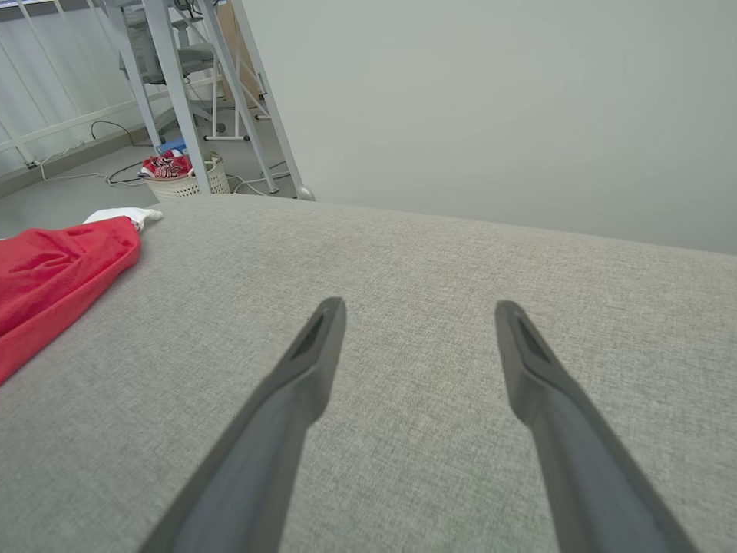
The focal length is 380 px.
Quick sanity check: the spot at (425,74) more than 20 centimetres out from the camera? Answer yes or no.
yes
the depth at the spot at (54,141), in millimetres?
2572 millimetres
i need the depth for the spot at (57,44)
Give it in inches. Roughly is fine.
97 inches
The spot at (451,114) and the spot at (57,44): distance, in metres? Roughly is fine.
3.13 metres
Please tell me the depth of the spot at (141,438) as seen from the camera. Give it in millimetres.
192 millimetres
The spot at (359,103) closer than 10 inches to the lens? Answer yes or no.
no
